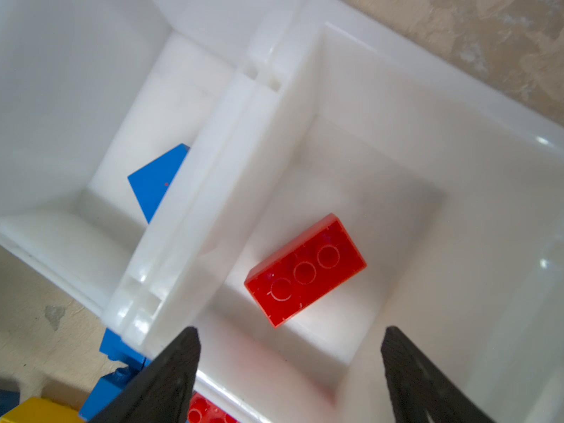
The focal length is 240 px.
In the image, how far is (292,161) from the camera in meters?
0.161

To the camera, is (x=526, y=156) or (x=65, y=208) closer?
(x=526, y=156)

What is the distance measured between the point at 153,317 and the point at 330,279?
0.286ft

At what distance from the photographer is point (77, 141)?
15.9 centimetres

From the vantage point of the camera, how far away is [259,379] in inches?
5.40

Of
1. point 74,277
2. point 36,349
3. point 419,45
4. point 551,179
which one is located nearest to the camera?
point 551,179

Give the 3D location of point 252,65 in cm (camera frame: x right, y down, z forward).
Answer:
(-1.1, -5.1, 8.9)

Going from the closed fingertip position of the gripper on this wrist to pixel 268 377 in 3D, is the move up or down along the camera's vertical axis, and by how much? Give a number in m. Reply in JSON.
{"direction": "down", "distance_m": 0.042}

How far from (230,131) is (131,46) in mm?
129

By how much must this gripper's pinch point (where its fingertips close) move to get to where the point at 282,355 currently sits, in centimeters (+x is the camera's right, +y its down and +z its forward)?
(-0.2, 4.2, 6.8)

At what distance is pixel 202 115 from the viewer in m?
0.171

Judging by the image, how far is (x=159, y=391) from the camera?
2.77 inches

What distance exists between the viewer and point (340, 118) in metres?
0.147

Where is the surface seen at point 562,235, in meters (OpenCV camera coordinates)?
(0.094, 0.008, 0.076)

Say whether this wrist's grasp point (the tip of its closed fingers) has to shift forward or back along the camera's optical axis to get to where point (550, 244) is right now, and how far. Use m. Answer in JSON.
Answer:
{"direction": "back", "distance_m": 0.019}

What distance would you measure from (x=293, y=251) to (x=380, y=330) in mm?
73

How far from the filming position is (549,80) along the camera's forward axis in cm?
14.6

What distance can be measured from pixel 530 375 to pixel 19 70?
24.4 centimetres

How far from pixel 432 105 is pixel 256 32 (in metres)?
0.074

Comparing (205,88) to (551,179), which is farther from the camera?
(205,88)

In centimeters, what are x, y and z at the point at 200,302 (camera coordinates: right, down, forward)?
(-4.5, 4.7, 13.6)

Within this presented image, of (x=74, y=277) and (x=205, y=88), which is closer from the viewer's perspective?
(x=74, y=277)

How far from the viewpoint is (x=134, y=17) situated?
0.500 feet

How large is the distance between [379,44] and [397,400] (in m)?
0.121

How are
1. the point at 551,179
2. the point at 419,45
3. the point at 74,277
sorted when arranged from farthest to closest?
the point at 419,45 → the point at 74,277 → the point at 551,179

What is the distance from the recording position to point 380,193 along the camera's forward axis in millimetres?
155

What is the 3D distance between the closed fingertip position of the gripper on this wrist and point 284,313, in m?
0.044
